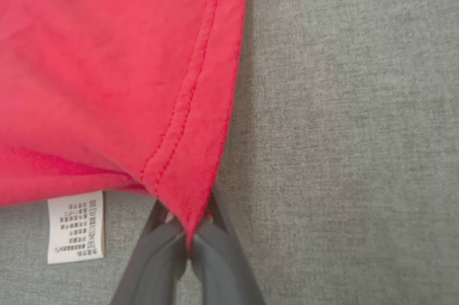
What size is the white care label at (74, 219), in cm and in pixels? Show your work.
Real span ≈ 2.7 cm
Edges: (74, 195), (76, 261)
Span in the image = √((76 - 74)² + (261 - 195)²) = 66 px
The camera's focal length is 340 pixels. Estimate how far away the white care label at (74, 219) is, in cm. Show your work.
Distance from the camera = focal length · real span / span in the image = 340 · 2.7 / 66 = 13.9 cm
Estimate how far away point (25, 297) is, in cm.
13.2
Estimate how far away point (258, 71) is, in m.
0.131
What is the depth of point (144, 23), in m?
0.161
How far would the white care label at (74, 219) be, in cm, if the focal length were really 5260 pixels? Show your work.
Distance from the camera = focal length · real span / span in the image = 5260 · 2.7 / 66 = 215.2 cm
